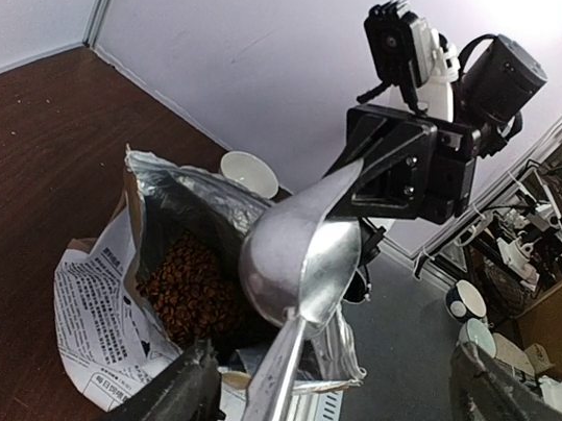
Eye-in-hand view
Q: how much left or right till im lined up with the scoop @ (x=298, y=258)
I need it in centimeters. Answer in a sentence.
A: It comes to 1.3 centimetres to the left.
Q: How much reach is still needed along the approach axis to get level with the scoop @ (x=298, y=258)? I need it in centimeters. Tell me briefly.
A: 3.6 centimetres forward.
